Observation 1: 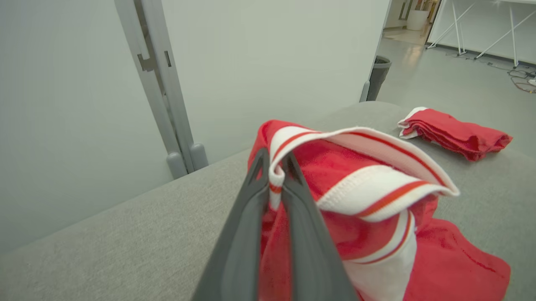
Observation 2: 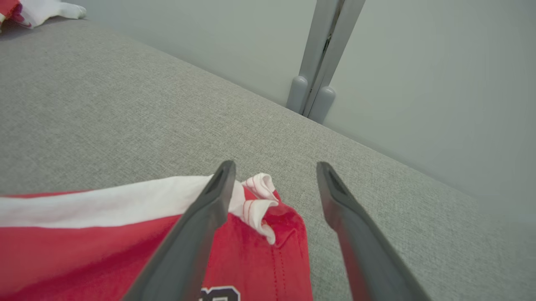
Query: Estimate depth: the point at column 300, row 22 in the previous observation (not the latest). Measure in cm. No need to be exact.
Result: around 62 centimeters
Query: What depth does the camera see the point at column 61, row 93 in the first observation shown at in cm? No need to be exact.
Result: around 37 centimeters
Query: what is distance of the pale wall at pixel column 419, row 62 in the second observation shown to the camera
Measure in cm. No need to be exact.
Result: around 36 centimeters
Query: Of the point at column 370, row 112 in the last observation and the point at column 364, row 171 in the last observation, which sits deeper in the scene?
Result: the point at column 370, row 112 in the last observation
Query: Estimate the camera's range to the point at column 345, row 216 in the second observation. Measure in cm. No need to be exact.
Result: around 8 centimeters
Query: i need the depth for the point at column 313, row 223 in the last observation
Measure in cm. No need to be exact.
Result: around 16 centimeters
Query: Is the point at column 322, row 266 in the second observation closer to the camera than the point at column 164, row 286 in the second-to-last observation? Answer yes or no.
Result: yes
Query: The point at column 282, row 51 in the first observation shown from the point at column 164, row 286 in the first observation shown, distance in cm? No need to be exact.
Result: around 63 centimeters
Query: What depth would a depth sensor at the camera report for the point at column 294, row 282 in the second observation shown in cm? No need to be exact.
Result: around 12 centimeters
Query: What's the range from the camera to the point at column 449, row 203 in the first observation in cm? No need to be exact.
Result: around 29 centimeters
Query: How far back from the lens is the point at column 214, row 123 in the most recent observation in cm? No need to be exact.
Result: around 20 centimeters
